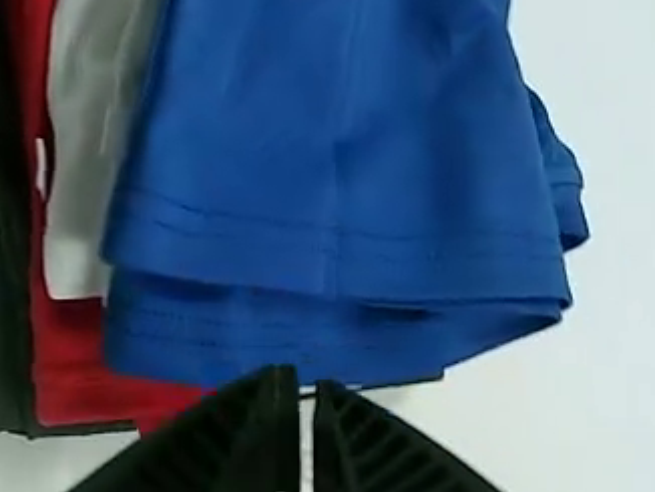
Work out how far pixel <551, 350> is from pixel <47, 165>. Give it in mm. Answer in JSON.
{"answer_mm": 200}
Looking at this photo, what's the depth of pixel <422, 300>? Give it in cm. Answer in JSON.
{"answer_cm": 25.1}
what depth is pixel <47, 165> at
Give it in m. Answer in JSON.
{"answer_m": 0.248}
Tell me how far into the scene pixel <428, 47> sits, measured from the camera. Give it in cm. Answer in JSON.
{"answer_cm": 27.4}
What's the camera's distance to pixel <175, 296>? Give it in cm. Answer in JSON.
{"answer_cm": 23.0}
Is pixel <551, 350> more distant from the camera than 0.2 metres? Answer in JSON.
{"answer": true}
